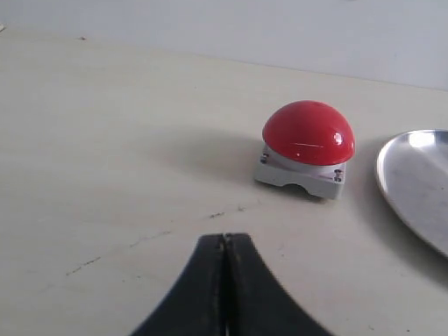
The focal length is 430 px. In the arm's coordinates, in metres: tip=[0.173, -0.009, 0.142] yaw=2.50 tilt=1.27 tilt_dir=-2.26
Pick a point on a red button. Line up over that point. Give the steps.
Red button: at (307, 132)
Going straight down, the gripper lands: below the picture
Error right in the picture ≈ 0.104 m
Error up in the picture ≈ 0.260 m
Picture right, in the arm's axes = (cos(yaw), sin(yaw)) = (cos(2.50), sin(2.50)) = (-0.801, 0.598)
Picture up, in the arm's axes = (-sin(yaw), cos(yaw)) = (-0.598, -0.801)
Move = error right × picture right + error up × picture up = 0.104 × (-0.801, 0.598) + 0.260 × (-0.598, -0.801) = (-0.239, -0.146) m
New position = tip + move = (0.173, -0.009) + (-0.239, -0.146) = (-0.066, -0.155) m
Distance to move = √((-0.239)² + (-0.146)²) = 0.280 m
Lined up to begin with (within 0.02 m)? 0.280 ≥ 0.02, so no
